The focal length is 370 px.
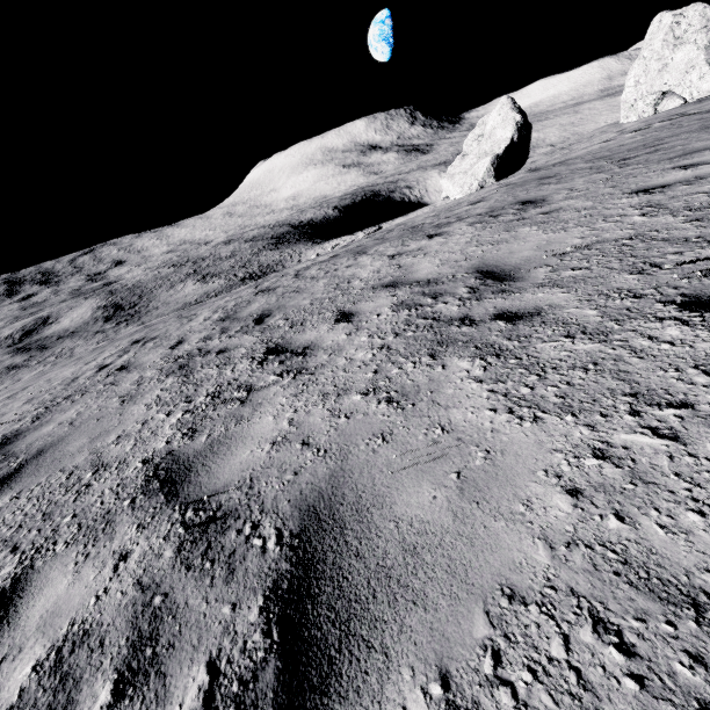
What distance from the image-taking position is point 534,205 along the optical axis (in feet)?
23.4

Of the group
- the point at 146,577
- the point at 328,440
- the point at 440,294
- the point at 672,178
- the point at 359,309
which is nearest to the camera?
the point at 146,577

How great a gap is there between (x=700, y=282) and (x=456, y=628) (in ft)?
10.0

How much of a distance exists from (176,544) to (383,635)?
1.34 m

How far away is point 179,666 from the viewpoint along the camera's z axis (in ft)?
4.77

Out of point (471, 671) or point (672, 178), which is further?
point (672, 178)

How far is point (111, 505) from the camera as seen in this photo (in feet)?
8.82

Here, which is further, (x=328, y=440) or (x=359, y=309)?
(x=359, y=309)

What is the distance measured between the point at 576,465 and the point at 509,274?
3124 mm

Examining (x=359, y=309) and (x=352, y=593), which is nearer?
(x=352, y=593)

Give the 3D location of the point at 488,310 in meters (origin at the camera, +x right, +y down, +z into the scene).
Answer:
(1.30, -0.44, 3.63)

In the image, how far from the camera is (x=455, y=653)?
1207mm

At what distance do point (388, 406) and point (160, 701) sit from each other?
1.86 m

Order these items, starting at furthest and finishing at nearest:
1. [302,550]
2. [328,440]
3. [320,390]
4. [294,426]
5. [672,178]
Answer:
[672,178] → [320,390] → [294,426] → [328,440] → [302,550]

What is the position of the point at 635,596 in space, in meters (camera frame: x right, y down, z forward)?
(0.90, 0.77, 1.19)

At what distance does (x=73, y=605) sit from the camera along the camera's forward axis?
1922 millimetres

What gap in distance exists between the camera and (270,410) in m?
3.22

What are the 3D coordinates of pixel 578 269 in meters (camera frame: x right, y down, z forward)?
(2.26, -0.87, 3.79)

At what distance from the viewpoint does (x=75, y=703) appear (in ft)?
4.75

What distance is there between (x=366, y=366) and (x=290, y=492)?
150 centimetres

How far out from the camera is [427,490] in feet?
6.10

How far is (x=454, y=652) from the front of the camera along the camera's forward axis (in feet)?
3.97

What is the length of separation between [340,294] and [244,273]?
72746 mm
